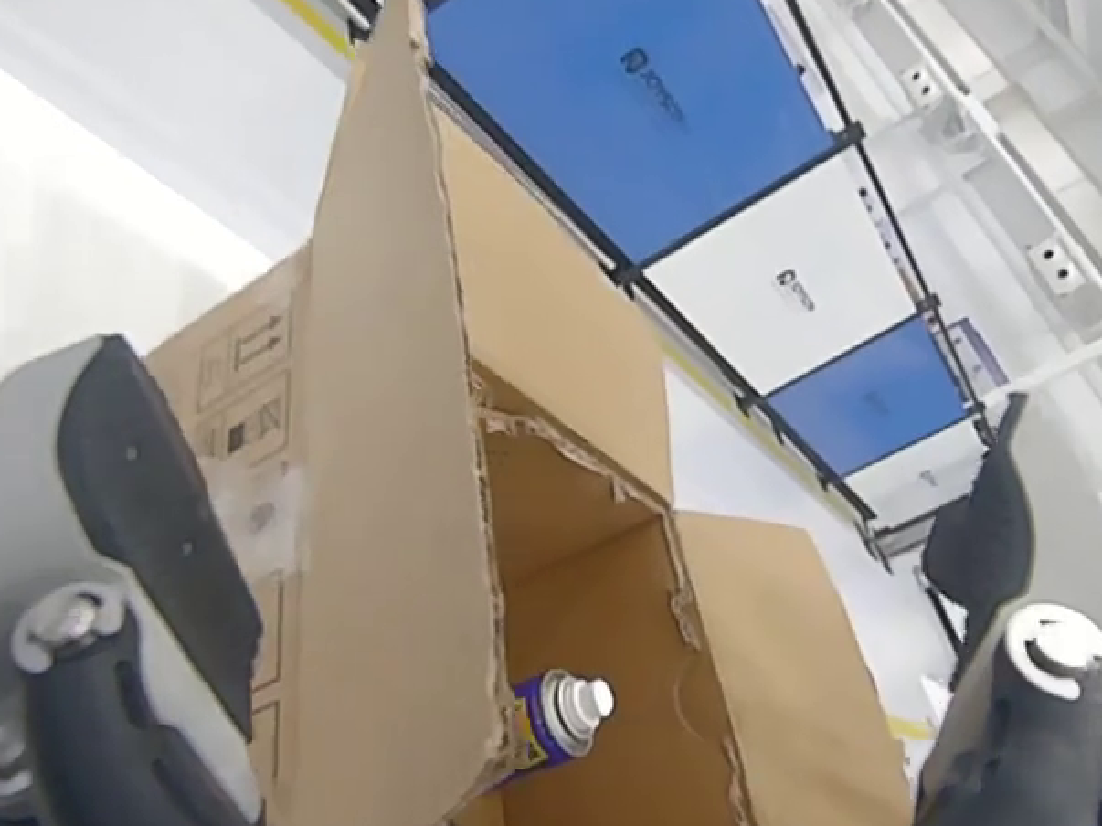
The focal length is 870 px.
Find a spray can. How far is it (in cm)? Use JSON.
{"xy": [547, 713], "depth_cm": 43.7}
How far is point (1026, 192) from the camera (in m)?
9.164
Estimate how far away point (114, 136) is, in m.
1.467
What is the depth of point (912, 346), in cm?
444.0
